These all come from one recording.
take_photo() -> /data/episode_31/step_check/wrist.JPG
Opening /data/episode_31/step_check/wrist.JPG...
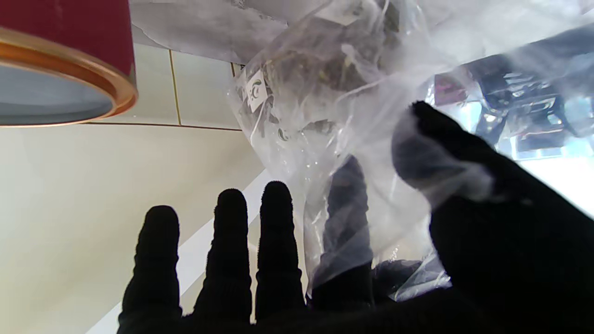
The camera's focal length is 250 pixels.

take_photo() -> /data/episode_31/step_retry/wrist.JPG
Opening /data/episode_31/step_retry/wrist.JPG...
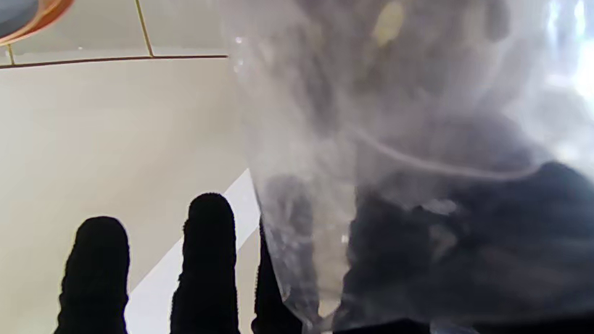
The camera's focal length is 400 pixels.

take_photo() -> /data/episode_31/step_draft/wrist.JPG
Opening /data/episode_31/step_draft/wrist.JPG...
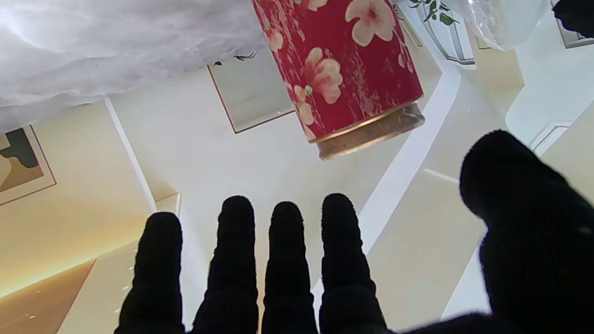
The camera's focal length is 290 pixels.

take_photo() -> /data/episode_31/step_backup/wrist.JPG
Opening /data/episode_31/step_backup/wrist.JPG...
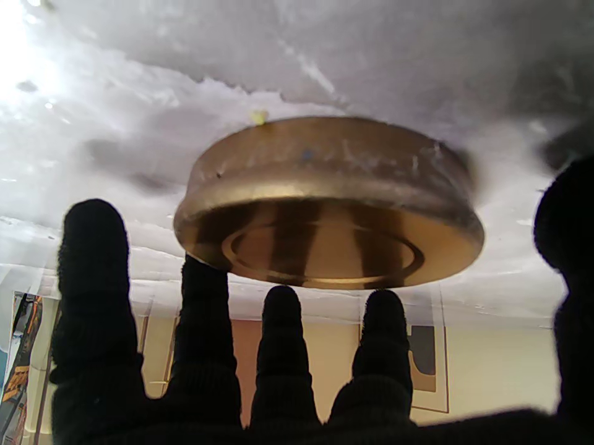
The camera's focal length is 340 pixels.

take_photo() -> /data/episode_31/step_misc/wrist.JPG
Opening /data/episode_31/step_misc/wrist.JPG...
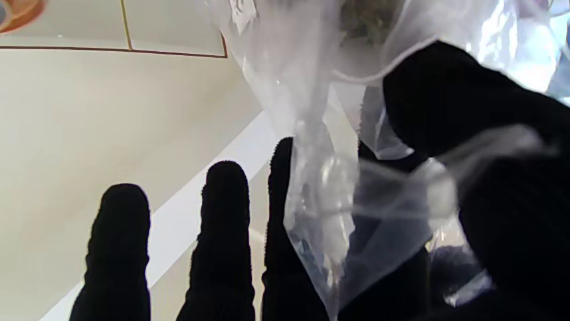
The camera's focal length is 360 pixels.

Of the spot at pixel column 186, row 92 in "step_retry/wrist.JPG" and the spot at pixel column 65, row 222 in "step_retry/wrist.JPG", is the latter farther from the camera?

no

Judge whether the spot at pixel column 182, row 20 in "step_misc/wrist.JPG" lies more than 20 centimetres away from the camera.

yes

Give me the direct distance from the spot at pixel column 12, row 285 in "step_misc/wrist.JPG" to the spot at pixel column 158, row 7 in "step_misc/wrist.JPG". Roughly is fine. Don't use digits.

twenty-nine centimetres

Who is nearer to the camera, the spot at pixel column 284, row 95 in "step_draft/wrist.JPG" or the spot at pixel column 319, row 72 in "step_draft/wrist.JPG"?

the spot at pixel column 319, row 72 in "step_draft/wrist.JPG"

